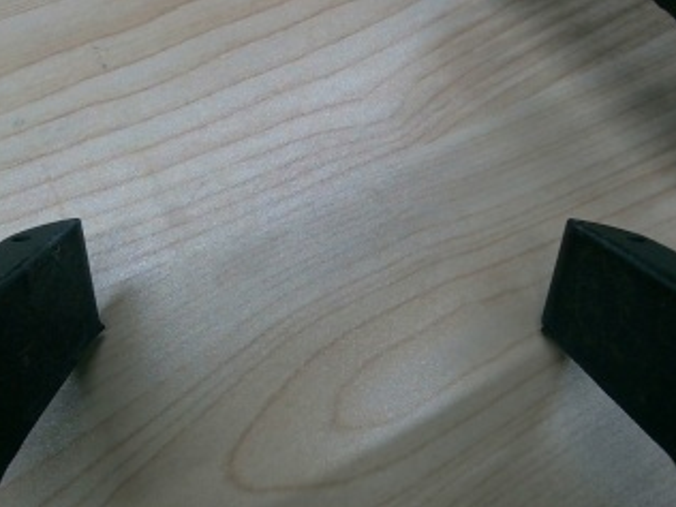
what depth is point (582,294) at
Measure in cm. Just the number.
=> 9.1
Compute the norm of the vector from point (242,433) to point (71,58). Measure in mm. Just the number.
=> 126
